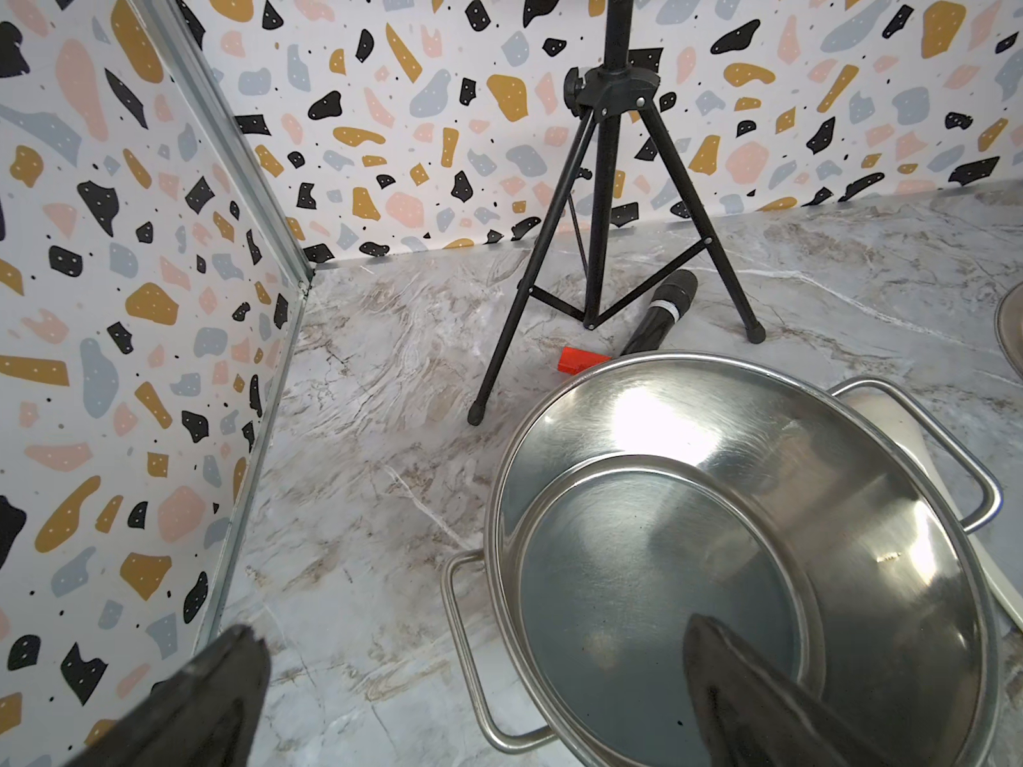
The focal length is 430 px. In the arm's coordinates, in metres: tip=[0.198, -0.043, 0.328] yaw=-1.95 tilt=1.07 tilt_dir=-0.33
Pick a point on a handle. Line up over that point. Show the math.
Handle: pixel (514, 744)
Spot straight below the gripper: (512, 695)
Gap right in the picture ≈ 0.004 m
Gap up in the picture ≈ -0.023 m
Picture right, in the arm's axes = (cos(yaw), sin(yaw)) = (cos(-1.95), sin(-1.95)) = (-0.370, -0.929)
Picture up, in the arm's axes = (-sin(yaw), cos(yaw)) = (0.929, -0.370)
Move = gap right × picture right + gap up × picture up = 0.004 × (-0.370, -0.929) + (-0.023) × (0.929, -0.370) = (-0.023, 0.005) m
Goal = tip + move = (0.198, -0.043) + (-0.023, 0.005) = (0.175, -0.038) m
Length of the move = √((-0.023)² + 0.005²) = 0.024 m
Lined up before moving (within 0.02 m)? 0.024 ≥ 0.02, so no
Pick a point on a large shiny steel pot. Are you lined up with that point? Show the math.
Large shiny steel pot: pixel (697, 488)
Spot straight below the gripper: (512, 695)
Gap right in the picture ≈ 0.193 m
Gap up in the picture ≈ 0.162 m
Picture right, in the arm's axes = (cos(yaw), sin(yaw)) = (cos(-1.95), sin(-1.95)) = (-0.370, -0.929)
Picture up, in the arm's axes = (-sin(yaw), cos(yaw)) = (0.929, -0.370)
Move = gap right × picture right + gap up × picture up = 0.193 × (-0.370, -0.929) + 0.162 × (0.929, -0.370) = (0.079, -0.239) m
Goal = tip + move = (0.198, -0.043) + (0.079, -0.239) = (0.277, -0.282) m
Length of the move = √(0.079² + (-0.239)²) = 0.252 m
Lined up (within 0.02 m)? 0.252 ≥ 0.02, so no
